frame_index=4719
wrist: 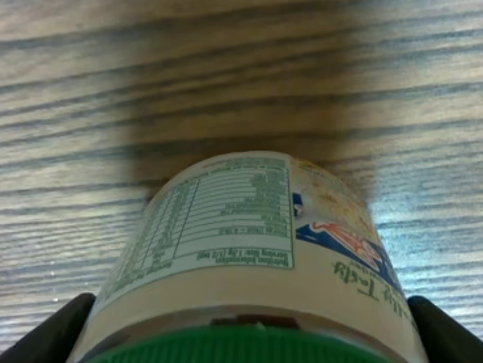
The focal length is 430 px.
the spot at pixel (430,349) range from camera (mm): 82
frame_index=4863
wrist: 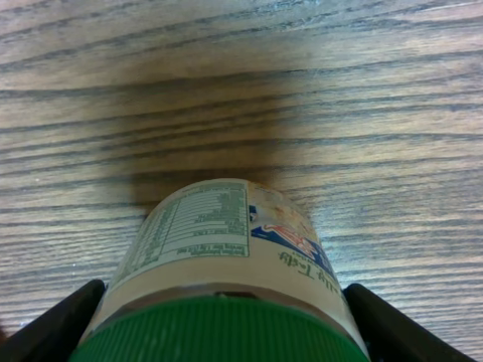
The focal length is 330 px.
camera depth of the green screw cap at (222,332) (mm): 56
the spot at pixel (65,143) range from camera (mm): 109
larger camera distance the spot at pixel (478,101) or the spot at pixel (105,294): spot at pixel (478,101)
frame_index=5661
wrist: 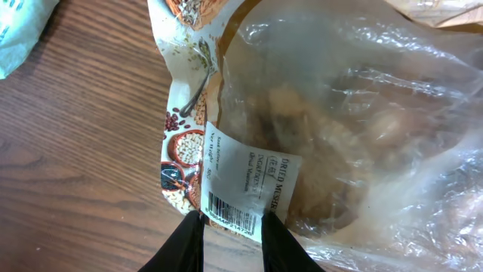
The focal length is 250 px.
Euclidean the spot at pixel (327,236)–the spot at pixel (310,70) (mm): 80
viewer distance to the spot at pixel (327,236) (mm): 119
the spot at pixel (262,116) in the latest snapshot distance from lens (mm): 108
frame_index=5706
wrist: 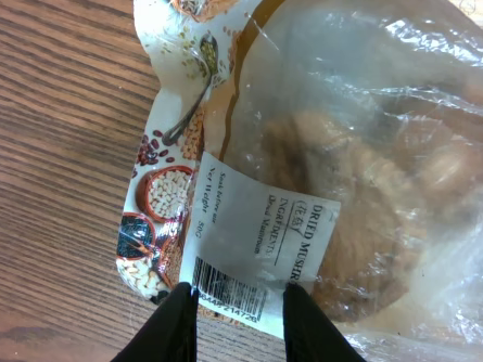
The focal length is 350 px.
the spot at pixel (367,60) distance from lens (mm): 104
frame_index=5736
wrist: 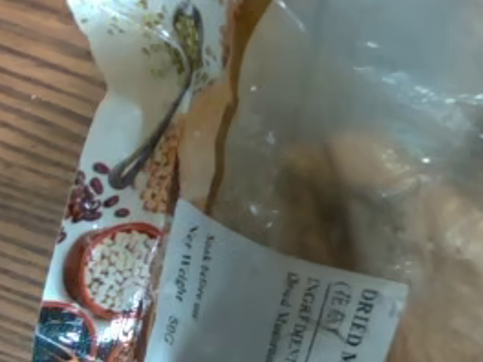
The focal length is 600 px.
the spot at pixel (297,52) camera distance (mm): 111
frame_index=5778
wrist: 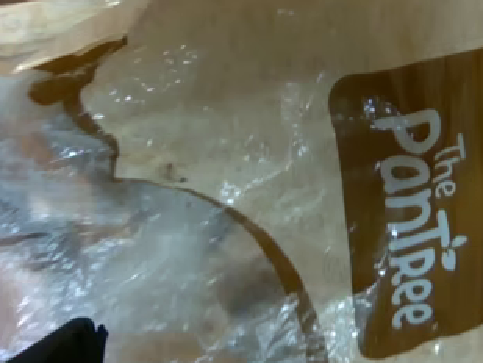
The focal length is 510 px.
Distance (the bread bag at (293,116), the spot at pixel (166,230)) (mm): 49
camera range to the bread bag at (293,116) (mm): 128
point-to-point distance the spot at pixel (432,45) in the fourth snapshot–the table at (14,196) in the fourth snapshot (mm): 160
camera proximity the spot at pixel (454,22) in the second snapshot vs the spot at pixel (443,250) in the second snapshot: spot at pixel (454,22) in the second snapshot
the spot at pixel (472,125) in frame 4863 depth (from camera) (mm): 109
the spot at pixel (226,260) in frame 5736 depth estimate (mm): 94
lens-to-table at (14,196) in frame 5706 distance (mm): 143
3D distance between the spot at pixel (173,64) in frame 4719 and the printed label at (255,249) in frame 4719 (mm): 54
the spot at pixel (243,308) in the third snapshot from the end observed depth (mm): 100
